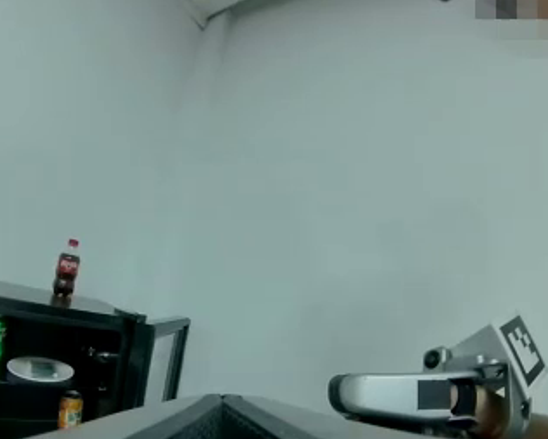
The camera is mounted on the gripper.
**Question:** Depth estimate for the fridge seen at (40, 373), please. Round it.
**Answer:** Approx. 33 cm.

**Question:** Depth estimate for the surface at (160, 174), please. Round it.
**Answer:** Approx. 103 cm.

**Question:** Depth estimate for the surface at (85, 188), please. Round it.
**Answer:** Approx. 73 cm.

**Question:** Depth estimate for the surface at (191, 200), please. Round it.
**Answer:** Approx. 101 cm.

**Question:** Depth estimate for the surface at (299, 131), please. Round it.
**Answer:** Approx. 94 cm.

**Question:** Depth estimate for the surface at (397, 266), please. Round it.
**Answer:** Approx. 68 cm.

